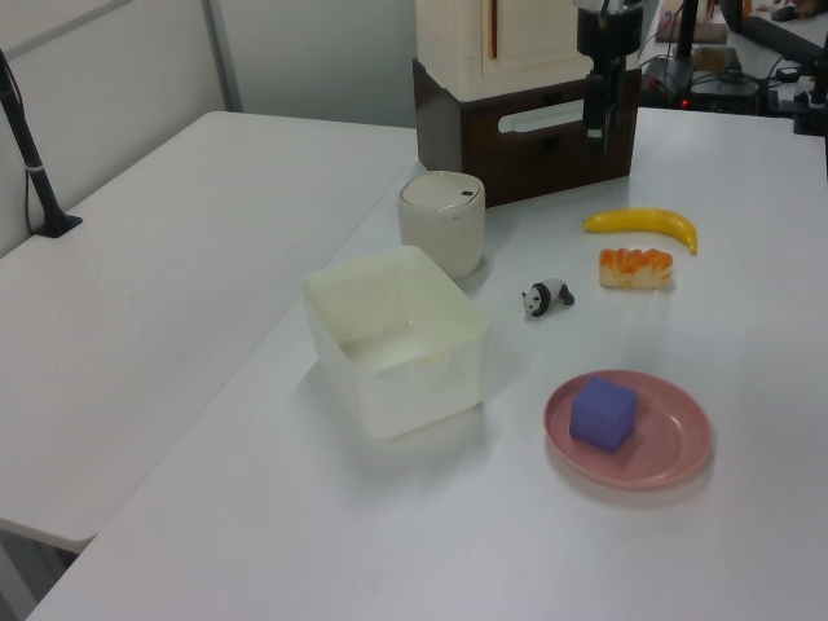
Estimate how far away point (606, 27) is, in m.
0.908
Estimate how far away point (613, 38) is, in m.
0.909
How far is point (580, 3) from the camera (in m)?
0.904
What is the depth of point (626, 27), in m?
0.905
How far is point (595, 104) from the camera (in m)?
0.924
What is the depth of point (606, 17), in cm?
94.0
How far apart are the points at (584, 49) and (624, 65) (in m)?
0.065
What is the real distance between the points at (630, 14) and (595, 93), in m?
0.096
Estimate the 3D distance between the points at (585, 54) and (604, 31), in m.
0.038
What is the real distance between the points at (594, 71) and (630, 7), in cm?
8.0
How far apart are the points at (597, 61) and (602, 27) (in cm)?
3.8
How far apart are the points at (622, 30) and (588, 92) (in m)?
0.078
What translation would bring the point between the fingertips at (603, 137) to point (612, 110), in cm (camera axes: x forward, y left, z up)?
2.0, -1.7, 4.0
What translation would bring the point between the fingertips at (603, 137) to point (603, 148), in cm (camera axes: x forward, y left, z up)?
-4.4, 1.1, -2.2
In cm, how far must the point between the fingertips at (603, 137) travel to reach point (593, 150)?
5.5
